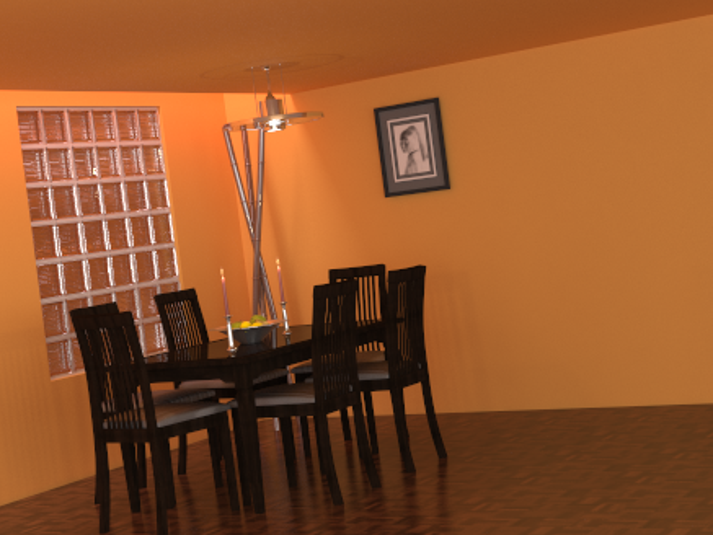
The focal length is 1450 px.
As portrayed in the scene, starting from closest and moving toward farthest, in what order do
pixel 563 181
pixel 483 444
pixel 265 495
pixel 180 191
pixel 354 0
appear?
pixel 354 0, pixel 265 495, pixel 483 444, pixel 563 181, pixel 180 191

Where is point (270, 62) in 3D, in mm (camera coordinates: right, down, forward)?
(-362, -856, 6023)

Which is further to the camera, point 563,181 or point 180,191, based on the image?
point 180,191

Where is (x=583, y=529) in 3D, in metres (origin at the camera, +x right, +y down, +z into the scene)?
(0.68, 0.79, 4.52)

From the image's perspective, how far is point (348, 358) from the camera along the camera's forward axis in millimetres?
5532

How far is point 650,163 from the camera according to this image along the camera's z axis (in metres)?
6.73

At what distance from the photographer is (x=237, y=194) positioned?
7.83 meters

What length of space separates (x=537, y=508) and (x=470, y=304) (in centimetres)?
241

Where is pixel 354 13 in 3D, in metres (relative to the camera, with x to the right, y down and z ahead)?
(-0.01, -0.86, 4.92)

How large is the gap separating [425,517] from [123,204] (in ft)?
8.95

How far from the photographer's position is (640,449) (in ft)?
18.9

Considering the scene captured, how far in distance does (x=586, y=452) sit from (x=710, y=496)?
105cm

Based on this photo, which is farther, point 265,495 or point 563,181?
point 563,181

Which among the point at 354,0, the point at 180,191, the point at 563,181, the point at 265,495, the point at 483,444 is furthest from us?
the point at 180,191

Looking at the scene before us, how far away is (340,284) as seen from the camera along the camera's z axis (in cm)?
537

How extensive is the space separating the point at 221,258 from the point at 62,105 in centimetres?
140

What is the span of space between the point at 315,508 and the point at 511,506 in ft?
2.44

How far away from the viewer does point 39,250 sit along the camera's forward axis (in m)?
6.44

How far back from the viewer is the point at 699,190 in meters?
6.63

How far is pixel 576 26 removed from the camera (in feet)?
20.6

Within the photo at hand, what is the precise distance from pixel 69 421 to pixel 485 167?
2343mm

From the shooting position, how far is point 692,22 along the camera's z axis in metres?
6.57
